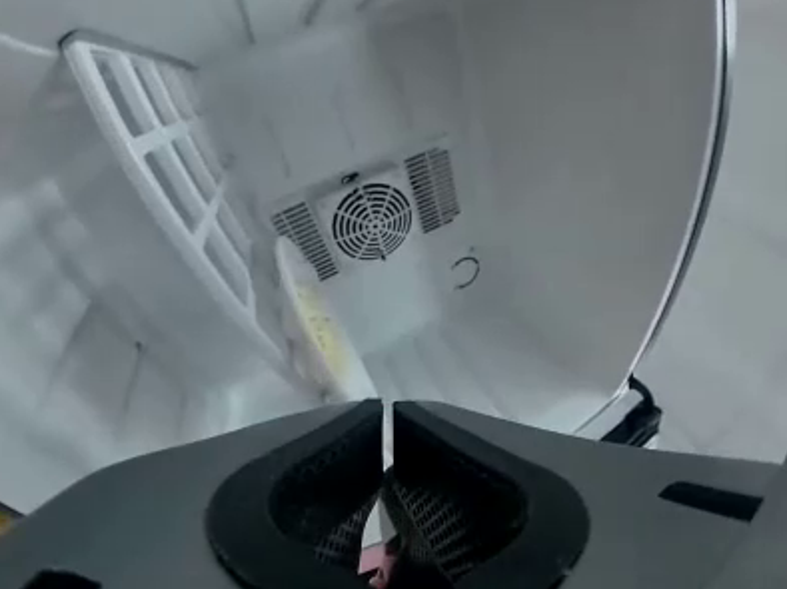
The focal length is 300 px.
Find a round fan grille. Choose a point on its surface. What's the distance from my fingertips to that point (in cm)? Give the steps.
Where the fingertips would meet: pixel (404, 393), depth ~ 11.0 cm
Round fan grille: pixel (370, 218), depth ~ 28.7 cm
Forward = object depth - fingertip depth = 28.7 - 11.0 = 17.7 cm
Right of the fingertips ~ -2.1 cm
Down from the fingertips ~ -8.8 cm
Distance = sqrt(forward**2 + right**2 + down**2) = sqrt(17.7**2 + (-2.1)**2 + (-8.8)**2) = 19.9 cm
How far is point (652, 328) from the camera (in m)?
0.188
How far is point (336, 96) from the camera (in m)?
0.231
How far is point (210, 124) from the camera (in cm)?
20.6
